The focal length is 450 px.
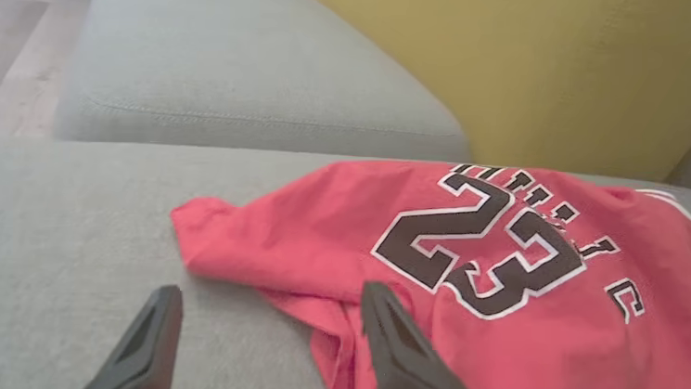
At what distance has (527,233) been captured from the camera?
255 mm

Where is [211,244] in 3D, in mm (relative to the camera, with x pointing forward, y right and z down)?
(212, -65, 24)

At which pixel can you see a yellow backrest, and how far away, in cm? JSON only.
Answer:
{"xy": [556, 26], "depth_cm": 64.7}

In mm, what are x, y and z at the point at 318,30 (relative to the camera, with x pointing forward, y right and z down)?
(856, -51, -291)

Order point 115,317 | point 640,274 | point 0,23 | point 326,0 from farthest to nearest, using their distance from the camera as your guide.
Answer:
point 0,23 > point 326,0 > point 640,274 > point 115,317

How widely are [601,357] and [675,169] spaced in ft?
2.393

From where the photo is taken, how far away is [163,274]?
22.3 cm

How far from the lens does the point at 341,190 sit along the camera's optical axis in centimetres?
26.9

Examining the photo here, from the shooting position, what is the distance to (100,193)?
0.901ft

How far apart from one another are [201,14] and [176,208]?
59.4cm

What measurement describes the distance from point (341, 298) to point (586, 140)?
0.574 m

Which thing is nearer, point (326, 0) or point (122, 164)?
point (122, 164)

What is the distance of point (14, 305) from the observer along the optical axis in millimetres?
180

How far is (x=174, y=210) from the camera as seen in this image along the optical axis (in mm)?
253

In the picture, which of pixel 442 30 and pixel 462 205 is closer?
pixel 462 205

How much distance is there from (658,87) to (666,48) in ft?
0.171

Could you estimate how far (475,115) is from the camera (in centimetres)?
75.8

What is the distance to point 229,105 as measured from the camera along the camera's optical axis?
0.540 metres
